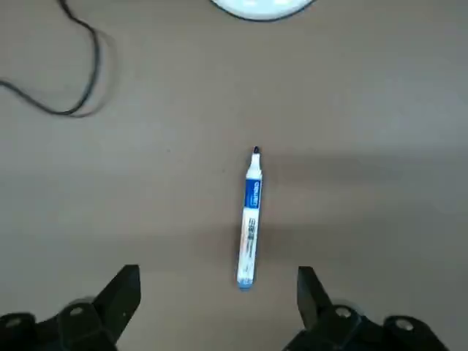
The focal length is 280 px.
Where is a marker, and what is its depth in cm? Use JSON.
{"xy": [248, 220], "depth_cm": 26.8}
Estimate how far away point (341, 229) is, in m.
0.278
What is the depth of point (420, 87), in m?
0.264
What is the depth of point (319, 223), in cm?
27.7
